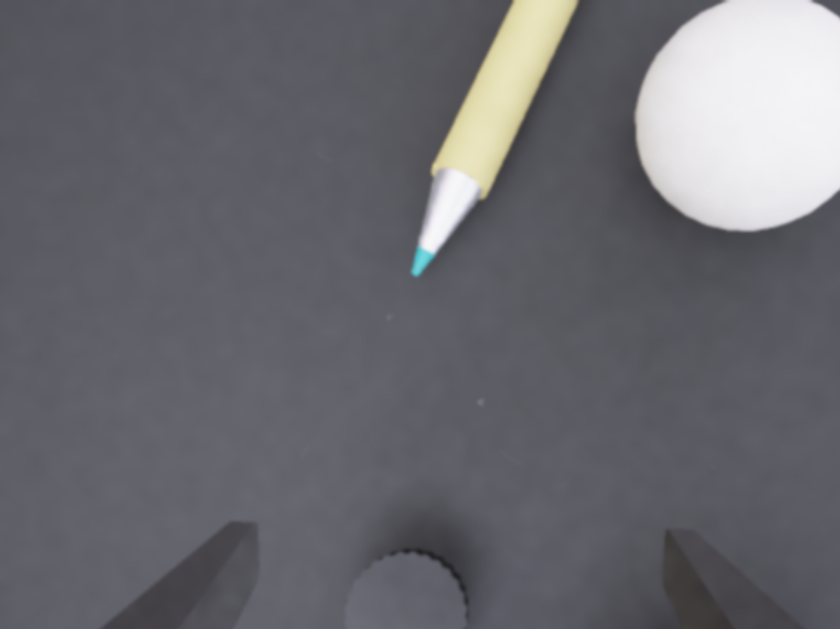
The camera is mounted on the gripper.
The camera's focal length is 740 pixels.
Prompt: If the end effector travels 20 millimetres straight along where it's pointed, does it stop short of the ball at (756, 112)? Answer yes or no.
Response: yes

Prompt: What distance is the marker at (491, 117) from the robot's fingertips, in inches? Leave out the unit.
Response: 4.1

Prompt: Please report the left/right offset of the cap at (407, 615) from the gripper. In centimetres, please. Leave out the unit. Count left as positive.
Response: +1.2

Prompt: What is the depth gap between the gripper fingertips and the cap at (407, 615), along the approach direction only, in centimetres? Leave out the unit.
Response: 2.4

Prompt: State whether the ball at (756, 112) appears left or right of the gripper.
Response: right

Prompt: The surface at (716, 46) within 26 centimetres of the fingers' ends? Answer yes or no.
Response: yes

